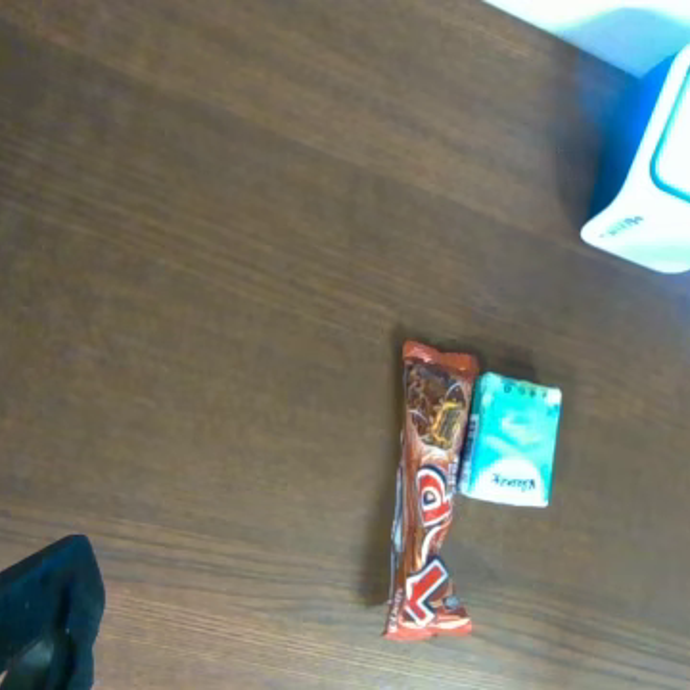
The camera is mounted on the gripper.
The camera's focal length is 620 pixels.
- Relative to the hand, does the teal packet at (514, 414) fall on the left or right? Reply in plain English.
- Hmm, right.
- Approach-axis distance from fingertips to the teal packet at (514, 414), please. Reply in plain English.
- Around 9.9 in forward.
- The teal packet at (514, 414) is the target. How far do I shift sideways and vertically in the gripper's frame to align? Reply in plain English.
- Go 2.4 in right and 5.2 in down.
